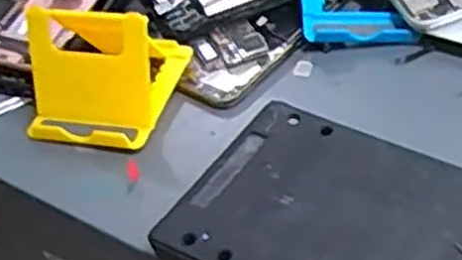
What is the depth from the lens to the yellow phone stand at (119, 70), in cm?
42.3
